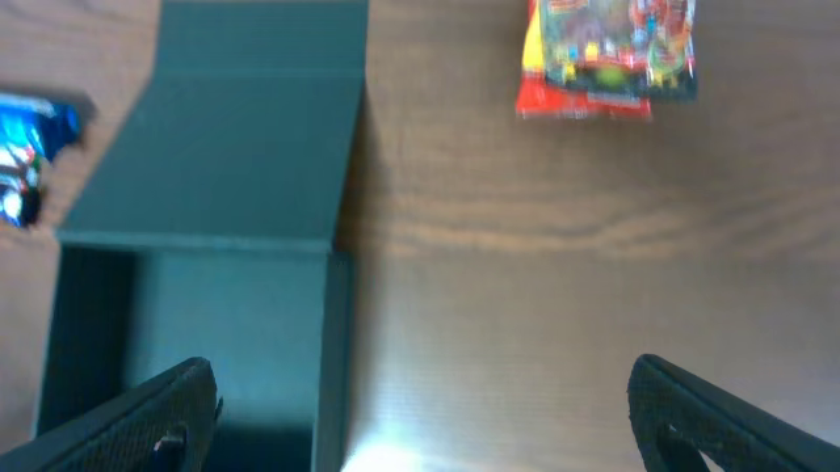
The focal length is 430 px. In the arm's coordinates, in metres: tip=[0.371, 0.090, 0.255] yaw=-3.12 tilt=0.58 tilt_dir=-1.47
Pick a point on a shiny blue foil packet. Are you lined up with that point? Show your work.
Shiny blue foil packet: at (40, 122)
Going straight down, the gripper lands at: (433, 324)
Error right in the picture ≈ -0.327 m
Error up in the picture ≈ 0.164 m
Picture right, in the arm's axes = (cos(yaw), sin(yaw)) = (cos(-3.12), sin(-3.12)) = (-1.000, -0.022)
Picture up, in the arm's axes = (-sin(yaw), cos(yaw)) = (0.022, -1.000)
Move = error right × picture right + error up × picture up = -0.327 × (-1.000, -0.022) + 0.164 × (0.022, -1.000) = (0.331, -0.157) m
New position = tip + move = (0.371, 0.090) + (0.331, -0.157) = (0.702, -0.067) m
Distance to move = √(0.331² + (-0.157)²) = 0.366 m
Lined up (within 0.02 m)? 0.366 ≥ 0.02, so no
